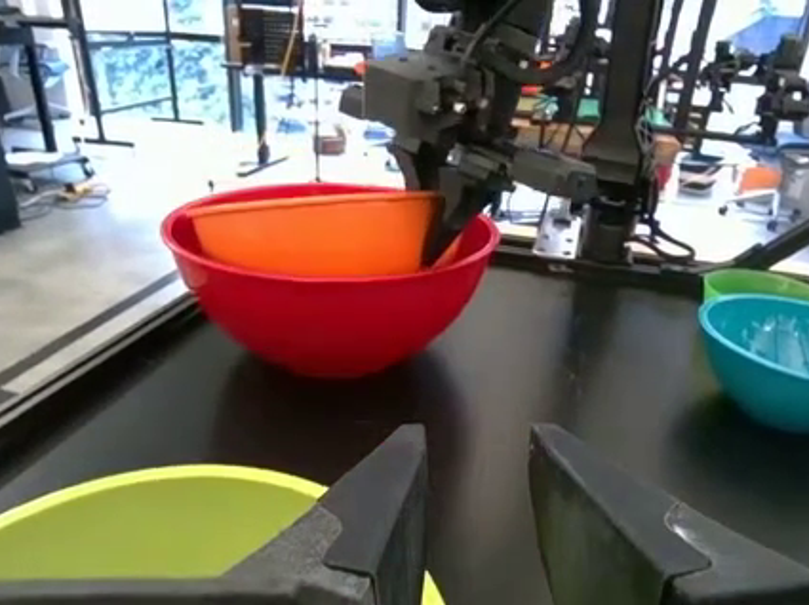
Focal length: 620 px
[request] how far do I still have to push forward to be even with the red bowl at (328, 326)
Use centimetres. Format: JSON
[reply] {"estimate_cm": 28.2}
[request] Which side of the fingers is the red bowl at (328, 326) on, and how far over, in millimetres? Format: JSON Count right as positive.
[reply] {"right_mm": -70}
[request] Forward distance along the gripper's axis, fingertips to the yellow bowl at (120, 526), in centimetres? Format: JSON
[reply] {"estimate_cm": 12.7}
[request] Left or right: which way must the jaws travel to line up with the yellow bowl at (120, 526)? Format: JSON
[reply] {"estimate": "left"}
